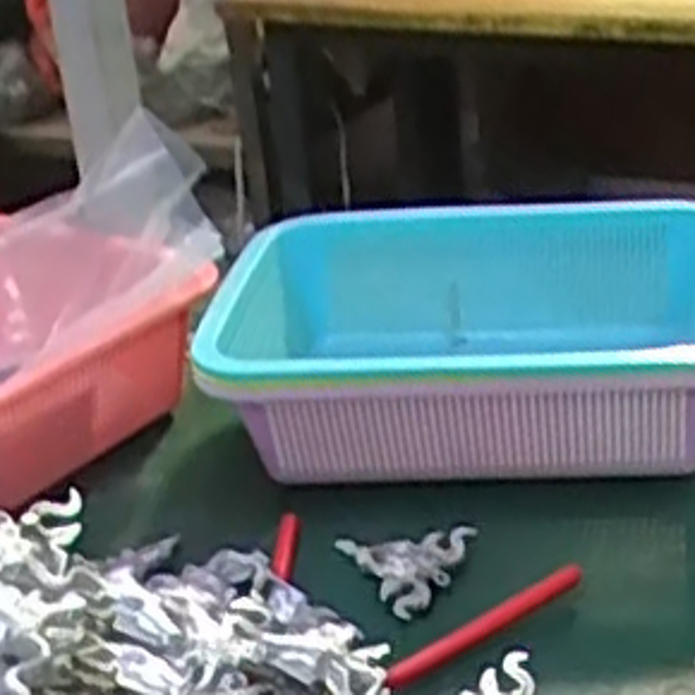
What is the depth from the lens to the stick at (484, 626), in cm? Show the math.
Opposite edges: (385, 684), (582, 570)
Actual span across the line of sight ≈ 9.1 cm
Span in pixels = sqrt((582 - 385)^2 + (684 - 570)^2) = 228 px
Focal length ≈ 1330 px
Depth = focal length * actual span / span in pixels = 1330 * 9.1 / 228 = 53.1 cm
